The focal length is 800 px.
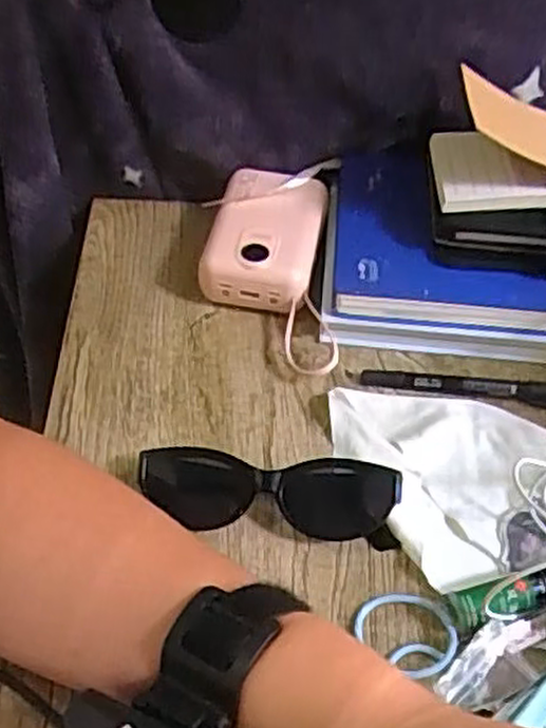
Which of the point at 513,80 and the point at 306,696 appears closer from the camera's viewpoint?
the point at 306,696

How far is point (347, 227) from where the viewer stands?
0.538 m

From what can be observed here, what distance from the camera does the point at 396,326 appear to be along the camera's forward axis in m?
0.503

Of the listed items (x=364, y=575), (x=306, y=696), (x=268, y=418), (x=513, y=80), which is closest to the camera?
(x=306, y=696)

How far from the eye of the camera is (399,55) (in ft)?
1.717

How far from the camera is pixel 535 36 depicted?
0.520 metres

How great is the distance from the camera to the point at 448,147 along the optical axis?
53.4cm

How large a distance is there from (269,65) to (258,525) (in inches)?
11.40

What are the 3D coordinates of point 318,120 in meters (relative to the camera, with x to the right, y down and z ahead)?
(0.029, -0.154, 0.548)

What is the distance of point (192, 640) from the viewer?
28.8cm

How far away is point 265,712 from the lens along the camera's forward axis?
0.273 meters

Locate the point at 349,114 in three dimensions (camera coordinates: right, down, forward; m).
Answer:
(0.049, -0.157, 0.547)

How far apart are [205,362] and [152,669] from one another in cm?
23.1

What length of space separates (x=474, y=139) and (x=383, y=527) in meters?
0.259

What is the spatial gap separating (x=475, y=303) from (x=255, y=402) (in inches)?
5.74

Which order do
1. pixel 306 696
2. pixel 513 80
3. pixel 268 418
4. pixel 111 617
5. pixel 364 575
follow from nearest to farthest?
pixel 306 696
pixel 111 617
pixel 364 575
pixel 268 418
pixel 513 80

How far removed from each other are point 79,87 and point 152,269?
12.0 centimetres

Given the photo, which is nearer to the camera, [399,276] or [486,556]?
[486,556]

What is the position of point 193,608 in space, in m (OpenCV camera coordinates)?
(-0.031, 0.095, 0.298)

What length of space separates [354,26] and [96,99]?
169mm

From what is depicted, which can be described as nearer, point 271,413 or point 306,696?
point 306,696

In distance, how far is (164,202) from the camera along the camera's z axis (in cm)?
59.5

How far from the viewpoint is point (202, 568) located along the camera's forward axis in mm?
315
